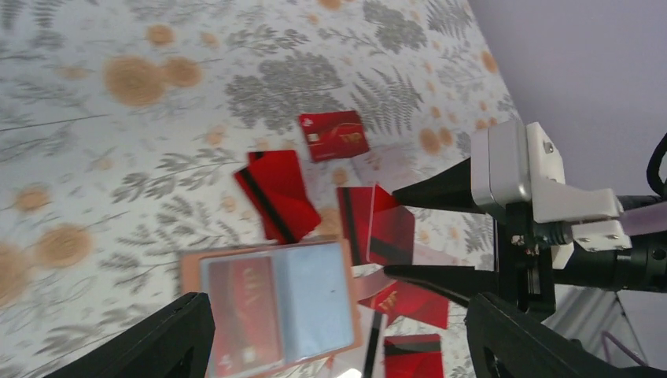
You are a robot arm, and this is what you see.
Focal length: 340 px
How wide must the gripper open to fit around the red VIP card at 334,134?
Answer: ~5.5 cm
Distance of the red VIP card at 334,134 from the lens?
Answer: ~38.9 cm
